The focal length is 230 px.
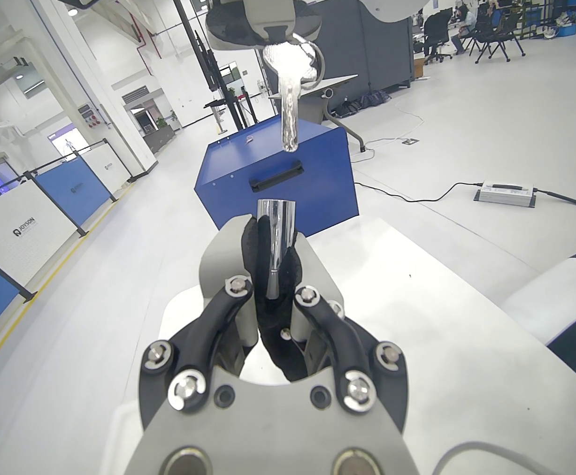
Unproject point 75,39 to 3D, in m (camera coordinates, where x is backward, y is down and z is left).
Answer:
(-3.764, -3.941, 4.190)

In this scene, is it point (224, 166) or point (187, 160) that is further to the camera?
point (187, 160)

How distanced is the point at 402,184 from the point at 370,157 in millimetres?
667

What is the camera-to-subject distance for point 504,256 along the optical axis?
104.0 cm

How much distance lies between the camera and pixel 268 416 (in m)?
0.054

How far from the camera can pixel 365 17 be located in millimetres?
3349

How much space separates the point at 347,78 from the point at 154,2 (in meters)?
6.721

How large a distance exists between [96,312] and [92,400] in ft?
2.713

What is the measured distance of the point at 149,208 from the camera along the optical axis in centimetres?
331.3

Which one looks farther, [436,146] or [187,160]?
[187,160]

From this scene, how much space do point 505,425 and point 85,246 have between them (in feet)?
13.872

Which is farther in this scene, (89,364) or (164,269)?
(164,269)

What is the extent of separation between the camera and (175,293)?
5.129 feet

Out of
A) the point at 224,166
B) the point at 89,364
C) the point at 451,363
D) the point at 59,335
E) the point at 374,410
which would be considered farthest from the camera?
the point at 59,335

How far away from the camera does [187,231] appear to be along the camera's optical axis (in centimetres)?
228.1

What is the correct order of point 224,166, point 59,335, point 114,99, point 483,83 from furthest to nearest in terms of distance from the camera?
point 114,99
point 483,83
point 59,335
point 224,166

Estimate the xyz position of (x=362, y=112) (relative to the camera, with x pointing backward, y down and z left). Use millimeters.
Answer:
(-3772, -2094, -1243)

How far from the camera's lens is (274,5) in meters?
0.099

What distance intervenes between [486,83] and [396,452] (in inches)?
180.39

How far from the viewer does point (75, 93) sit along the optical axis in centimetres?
408.3

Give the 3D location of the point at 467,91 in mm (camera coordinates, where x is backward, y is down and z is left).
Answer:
(-2989, -1992, -2456)

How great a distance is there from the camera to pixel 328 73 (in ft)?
11.918

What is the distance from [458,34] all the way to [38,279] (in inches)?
337.90
